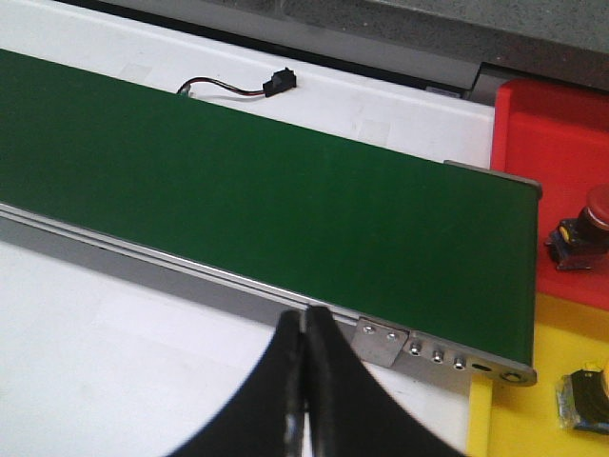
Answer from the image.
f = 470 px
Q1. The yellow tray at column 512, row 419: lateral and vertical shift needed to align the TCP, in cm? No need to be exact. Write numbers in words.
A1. Fifteen centimetres right; eighteen centimetres down.

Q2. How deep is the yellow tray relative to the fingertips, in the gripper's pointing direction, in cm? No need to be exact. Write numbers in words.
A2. Seventeen centimetres.

